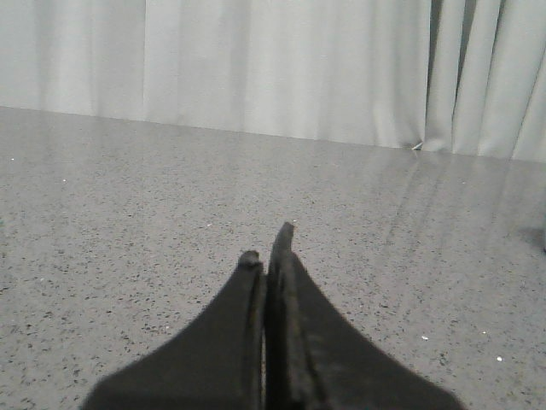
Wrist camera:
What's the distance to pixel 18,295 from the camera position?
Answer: 26.4cm
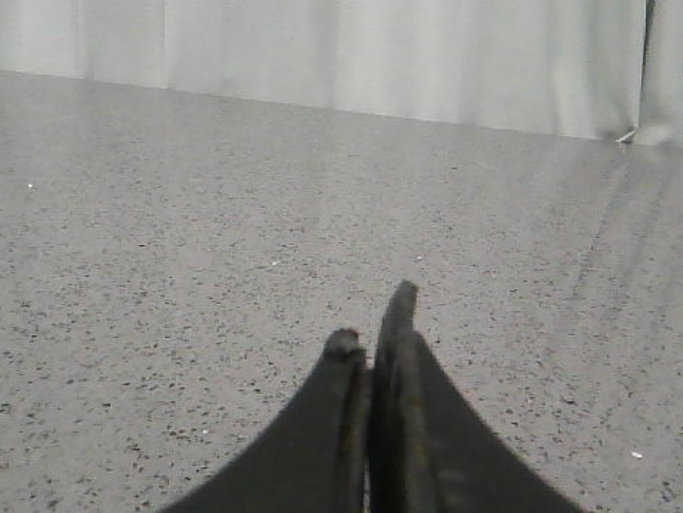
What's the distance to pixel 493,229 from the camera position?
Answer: 47.8cm
